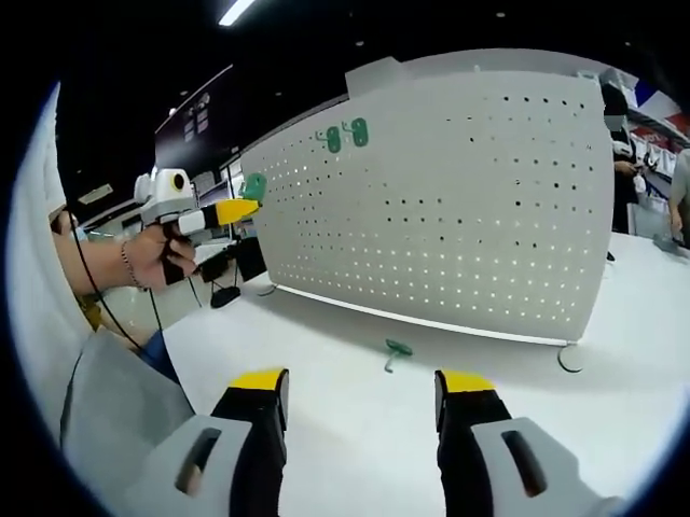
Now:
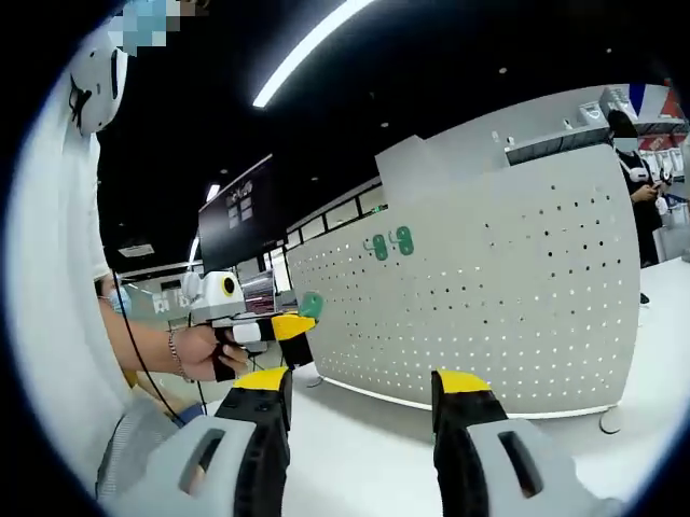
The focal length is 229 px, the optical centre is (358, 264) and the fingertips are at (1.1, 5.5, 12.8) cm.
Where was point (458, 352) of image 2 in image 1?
[410, 252]
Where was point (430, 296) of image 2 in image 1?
[383, 189]
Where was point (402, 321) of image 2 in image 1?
[354, 217]
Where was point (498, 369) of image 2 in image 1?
[453, 275]
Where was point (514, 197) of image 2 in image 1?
[481, 98]
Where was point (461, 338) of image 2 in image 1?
[414, 236]
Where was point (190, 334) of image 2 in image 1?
[139, 237]
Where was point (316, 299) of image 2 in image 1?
[259, 181]
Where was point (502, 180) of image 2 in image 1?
[471, 81]
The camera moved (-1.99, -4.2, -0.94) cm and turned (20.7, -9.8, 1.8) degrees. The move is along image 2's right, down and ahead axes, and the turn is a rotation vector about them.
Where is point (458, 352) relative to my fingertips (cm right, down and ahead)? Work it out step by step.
Match in image 1: (410, 252)
Lens distortion: too large to triangulate
Depth ≈ 30.8 cm
Right of the camera ≈ 15.4 cm
Down from the camera ≈ 13.5 cm
From the fingertips = (right, down, depth) − fingertips = (15.4, 13.5, 30.8) − (1.1, 5.5, 12.8) = (14.3, 8.0, 18.0) cm
Between the fingers? no
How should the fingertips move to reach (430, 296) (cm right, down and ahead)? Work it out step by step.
Match in image 1: (383, 189)
Lens distortion: too large to triangulate
Depth ≈ 33.3 cm
Right of the camera ≈ 11.0 cm
Down from the camera ≈ 4.9 cm
From the fingertips = (right, down, depth) − fingertips = (11.0, 4.9, 33.3) − (1.1, 5.5, 12.8) = (9.9, -0.6, 20.5) cm
Between the fingers? no
